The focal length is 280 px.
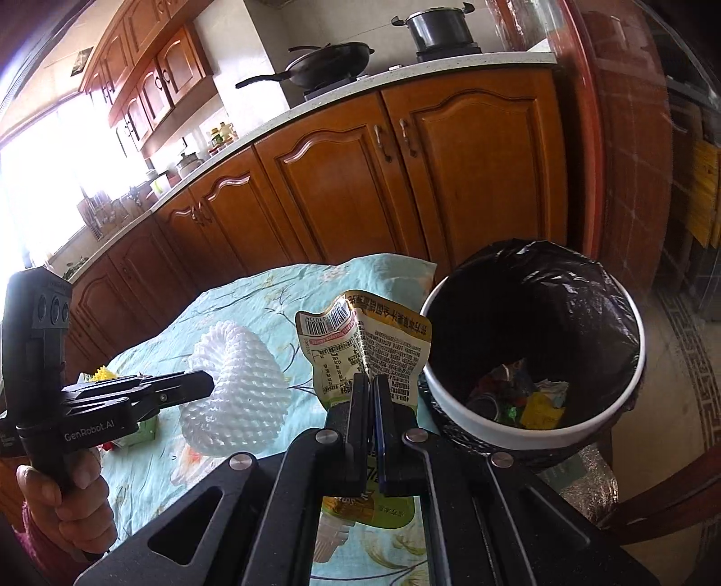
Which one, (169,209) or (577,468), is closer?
(577,468)

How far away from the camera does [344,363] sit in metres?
0.136

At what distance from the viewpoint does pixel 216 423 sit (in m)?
0.130

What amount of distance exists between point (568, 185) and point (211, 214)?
1.329 meters

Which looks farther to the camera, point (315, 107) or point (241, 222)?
point (241, 222)

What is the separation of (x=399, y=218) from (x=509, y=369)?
60.2 centimetres

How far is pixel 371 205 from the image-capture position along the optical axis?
2.628 ft

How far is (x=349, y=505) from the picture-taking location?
95mm

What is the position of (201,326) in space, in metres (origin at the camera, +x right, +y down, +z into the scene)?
(-0.303, 0.031, 0.446)

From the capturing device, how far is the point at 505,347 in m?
0.319

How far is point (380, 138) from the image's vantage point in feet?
2.089

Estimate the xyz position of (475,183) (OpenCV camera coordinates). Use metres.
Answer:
(0.293, -0.340, 0.652)

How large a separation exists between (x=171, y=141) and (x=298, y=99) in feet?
4.246

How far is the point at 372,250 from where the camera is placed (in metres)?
0.920

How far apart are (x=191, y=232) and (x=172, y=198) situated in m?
0.209

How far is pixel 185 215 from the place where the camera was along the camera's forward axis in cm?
107.5

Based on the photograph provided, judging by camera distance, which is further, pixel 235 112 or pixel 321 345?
pixel 235 112

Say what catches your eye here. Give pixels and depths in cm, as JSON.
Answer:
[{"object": "white bin", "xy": [531, 432], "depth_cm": 13.0}, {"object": "green spouted drink pouch", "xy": [365, 347], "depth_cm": 13.4}]
